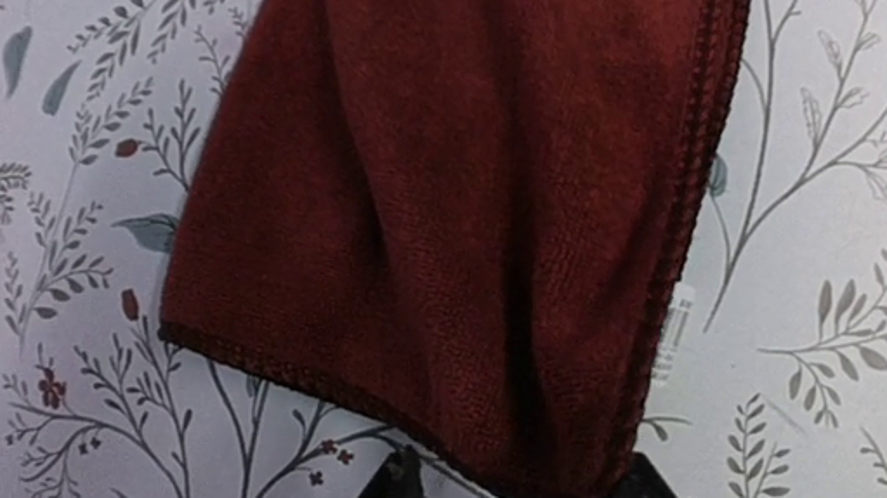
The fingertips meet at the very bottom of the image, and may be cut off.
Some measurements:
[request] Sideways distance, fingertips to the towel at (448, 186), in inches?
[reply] Approximately 0.6 in to the left.
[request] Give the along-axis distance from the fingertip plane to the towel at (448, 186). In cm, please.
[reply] Still 5.9 cm.
